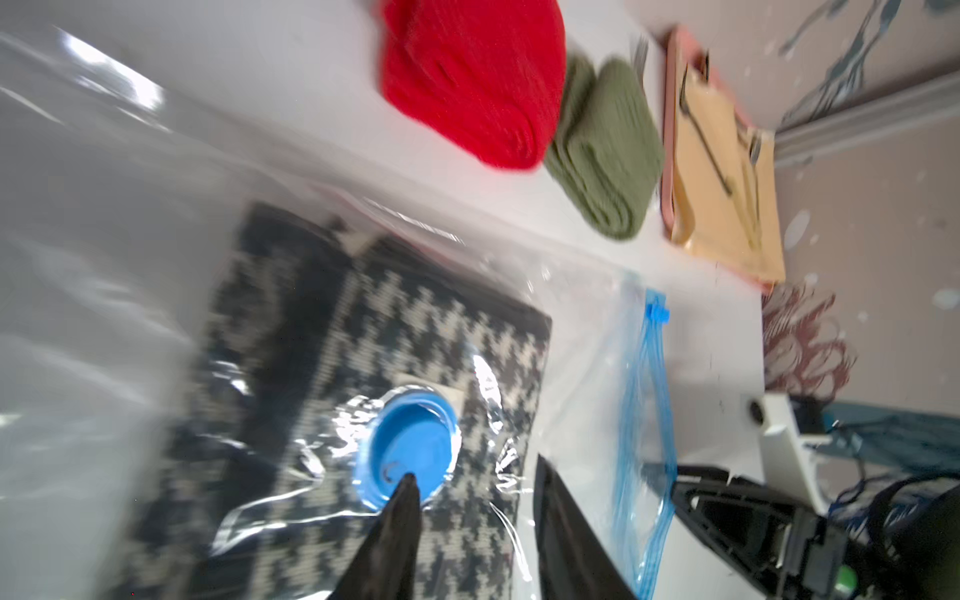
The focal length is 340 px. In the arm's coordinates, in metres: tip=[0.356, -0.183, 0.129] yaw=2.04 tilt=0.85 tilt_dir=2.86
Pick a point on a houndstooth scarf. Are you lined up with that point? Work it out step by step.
Houndstooth scarf: pixel (416, 321)
Where the gripper would land if lowered vertically: (382, 429)
Gap right in the picture ≈ 0.015 m
Gap up in the picture ≈ 0.045 m
Picture right, in the arm's axes = (cos(yaw), sin(yaw)) = (cos(2.04), sin(2.04)) = (-0.452, 0.892)
Picture up, in the arm's axes = (-sin(yaw), cos(yaw)) = (-0.892, -0.452)
Move = gap right × picture right + gap up × picture up = 0.015 × (-0.452, 0.892) + 0.045 × (-0.892, -0.452) = (-0.047, -0.007) m
Goal = tip + move = (0.356, -0.183) + (-0.047, -0.007) = (0.309, -0.190) m
Length of the move = √((-0.047)² + (-0.007)²) = 0.048 m
Lined up (within 0.02 m)? 0.048 ≥ 0.02, so no
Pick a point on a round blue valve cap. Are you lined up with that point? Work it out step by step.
Round blue valve cap: pixel (410, 447)
Where the gripper would land if lowered vertically: (382, 429)
Gap right in the picture ≈ 0.014 m
Gap up in the picture ≈ -0.010 m
Picture right, in the arm's axes = (cos(yaw), sin(yaw)) = (cos(2.04), sin(2.04)) = (-0.452, 0.892)
Picture up, in the arm's axes = (-sin(yaw), cos(yaw)) = (-0.892, -0.452)
Move = gap right × picture right + gap up × picture up = 0.014 × (-0.452, 0.892) + (-0.010) × (-0.892, -0.452) = (0.003, 0.017) m
Goal = tip + move = (0.356, -0.183) + (0.003, 0.017) = (0.359, -0.166) m
Length of the move = √(0.003² + 0.017²) = 0.017 m
Lined up (within 0.02 m)? 0.017 < 0.02, so yes
